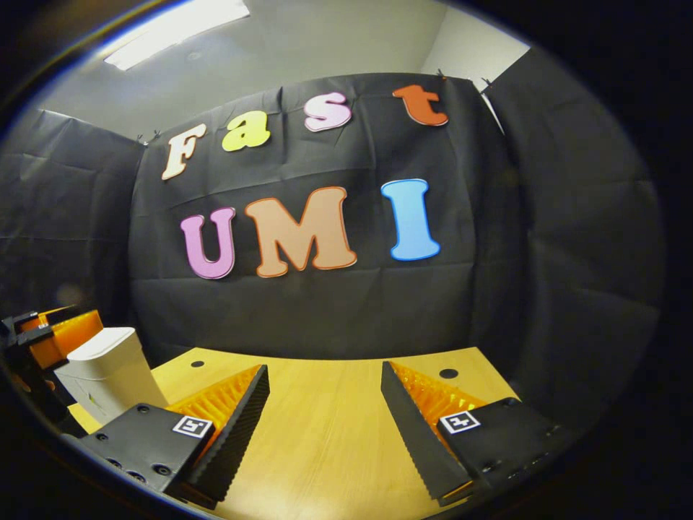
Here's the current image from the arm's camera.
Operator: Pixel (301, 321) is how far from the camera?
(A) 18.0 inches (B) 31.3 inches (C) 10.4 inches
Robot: B
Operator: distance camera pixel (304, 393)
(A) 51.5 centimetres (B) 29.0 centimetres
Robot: A
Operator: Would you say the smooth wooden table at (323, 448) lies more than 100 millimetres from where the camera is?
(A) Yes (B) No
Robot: A
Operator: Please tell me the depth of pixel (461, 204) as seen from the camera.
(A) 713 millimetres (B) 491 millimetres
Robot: A
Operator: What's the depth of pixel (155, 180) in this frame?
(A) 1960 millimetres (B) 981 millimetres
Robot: B
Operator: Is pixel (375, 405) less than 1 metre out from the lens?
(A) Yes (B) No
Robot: A
